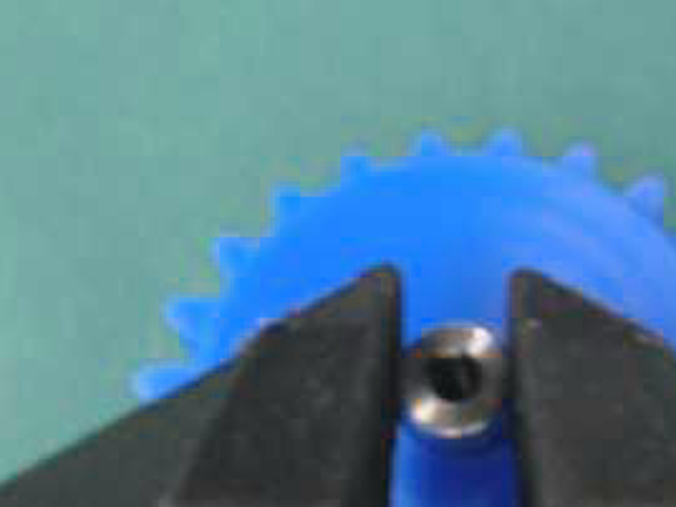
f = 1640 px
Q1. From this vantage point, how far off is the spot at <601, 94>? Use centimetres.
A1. 23.6 centimeters

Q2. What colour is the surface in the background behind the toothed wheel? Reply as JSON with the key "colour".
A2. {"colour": "green"}

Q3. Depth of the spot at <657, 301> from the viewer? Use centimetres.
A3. 17.2 centimeters

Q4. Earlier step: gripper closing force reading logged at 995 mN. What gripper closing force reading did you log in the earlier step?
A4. The logged gripper closing force reading was 995 mN.

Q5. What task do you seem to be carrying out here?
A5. Handling or assembling a gear

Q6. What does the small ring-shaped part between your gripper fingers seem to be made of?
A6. It seems to be made of shiny metal.

